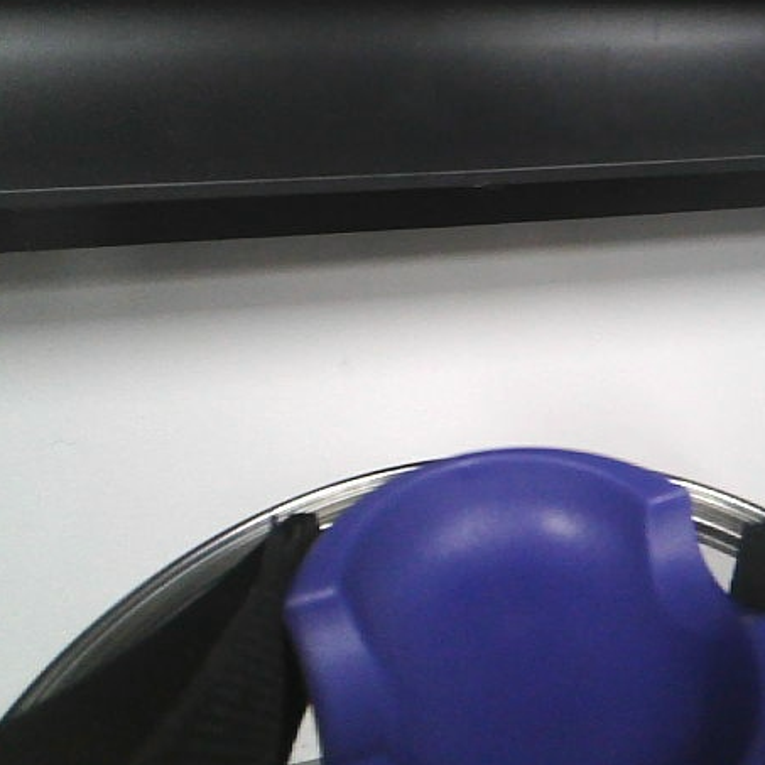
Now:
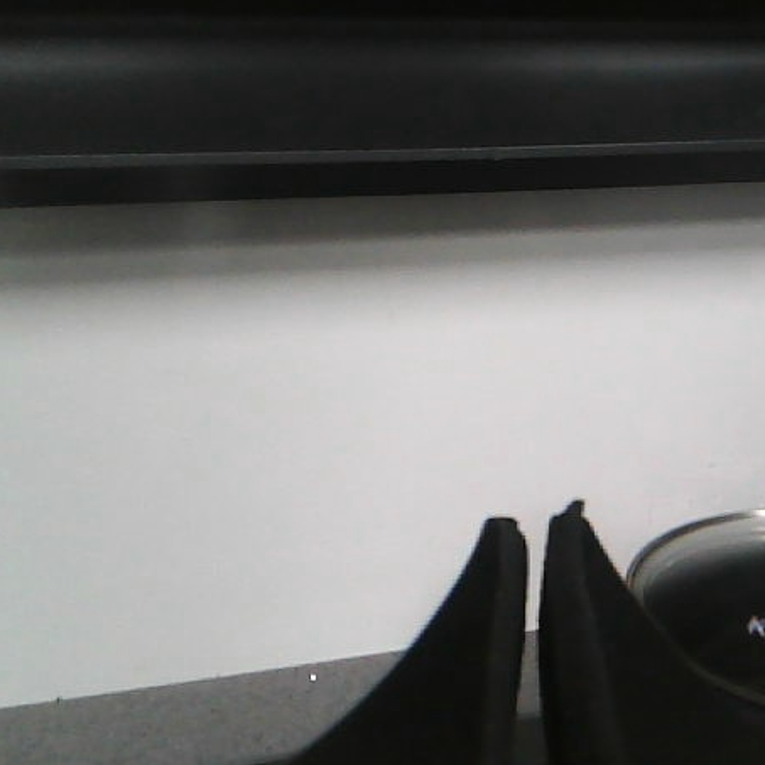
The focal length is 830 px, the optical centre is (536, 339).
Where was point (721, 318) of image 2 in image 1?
[761, 353]
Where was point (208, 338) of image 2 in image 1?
[113, 396]
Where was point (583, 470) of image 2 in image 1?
hidden
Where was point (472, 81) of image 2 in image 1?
[447, 70]
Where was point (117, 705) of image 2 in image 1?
out of view
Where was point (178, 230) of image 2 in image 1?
[62, 263]
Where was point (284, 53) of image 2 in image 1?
[187, 31]
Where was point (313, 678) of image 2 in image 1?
out of view
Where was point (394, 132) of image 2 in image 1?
[340, 148]
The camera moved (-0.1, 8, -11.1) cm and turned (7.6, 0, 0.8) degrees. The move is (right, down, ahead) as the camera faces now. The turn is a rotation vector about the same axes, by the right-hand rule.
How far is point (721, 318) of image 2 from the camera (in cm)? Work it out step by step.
In image 1: (761, 353)
Lens distortion: small
Corrected for the turn = (761, 353) rotated by (-7.6, 0, -0.8) degrees = (764, 461)
Shift in y = 461 − 318 = 143 px
Pixels from centre = 461 − 339 = 122 px
Depth = (focal length × move down − pixels from centre × move ahead) ÷ shift = (830 × 8 − 122 × (-11.1)) ÷ 143 = (6640 − (-1354.2)) ÷ 143 = 7994.2 ÷ 143 = 55.9 cm
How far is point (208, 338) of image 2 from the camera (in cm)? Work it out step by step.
In image 1: (113, 396)
Lens distortion: small
Corrected for the turn = (113, 396) rotated by (-7.6, 0, -0.8) degrees = (107, 514)
Shift in y = 514 − 338 = 176 px
Pixels from centre = 514 − 339 = 175 px
Depth = (focal length × move down − pixels from centre × move ahead) ÷ shift = (830 × 8 − 175 × (-11.1)) ÷ 176 = (6640 − (-1942.5)) ÷ 176 = 8582.5 ÷ 176 = 48.8 cm
